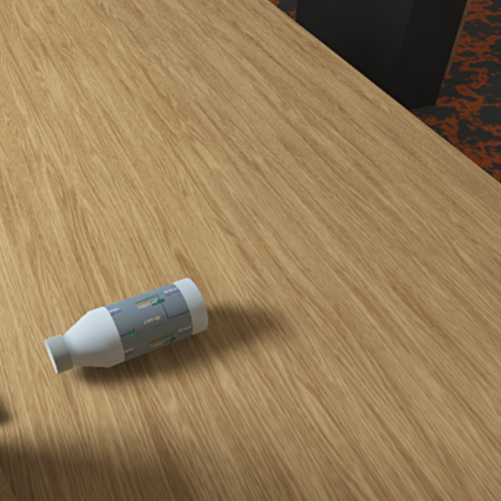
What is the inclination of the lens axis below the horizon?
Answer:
about 40°
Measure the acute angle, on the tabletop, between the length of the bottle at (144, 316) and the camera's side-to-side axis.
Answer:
about 31°
